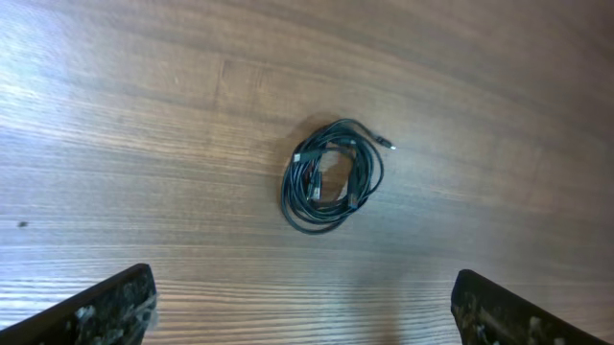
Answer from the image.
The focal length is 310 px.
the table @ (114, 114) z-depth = 26 cm.
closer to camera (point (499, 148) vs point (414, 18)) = Point (414, 18).
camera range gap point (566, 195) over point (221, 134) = 21 cm.
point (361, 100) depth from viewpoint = 34 cm.
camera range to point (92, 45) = 25 cm.
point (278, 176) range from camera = 33 cm.
